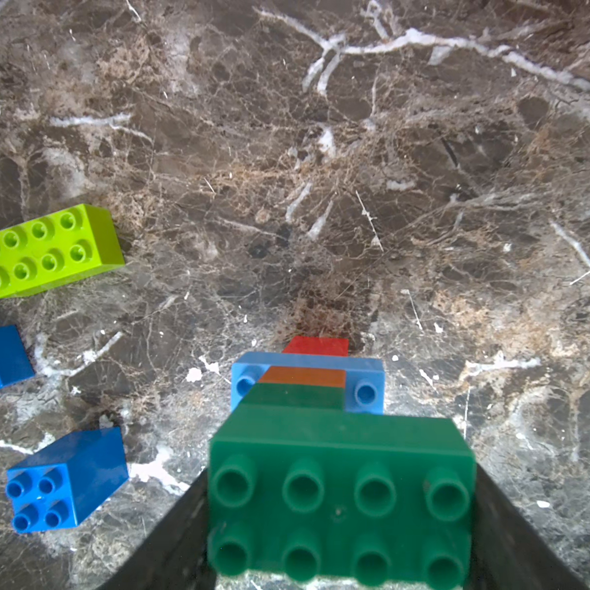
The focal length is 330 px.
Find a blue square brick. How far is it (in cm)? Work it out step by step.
Position in the image: (65, 480)
Edges: (58, 439), (75, 526)
Apparent size = √((75 − 58)² + (526 − 439)²) = 89 px
Actual size ≈ 4.6 cm
Distance = focal length × actual size ÷ apparent size = 330 × 4.6 ÷ 89 = 17.1 cm
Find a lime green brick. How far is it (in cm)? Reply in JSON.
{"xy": [52, 250], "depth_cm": 17.6}
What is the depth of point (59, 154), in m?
0.192
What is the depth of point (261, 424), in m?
0.088
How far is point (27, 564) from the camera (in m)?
0.211
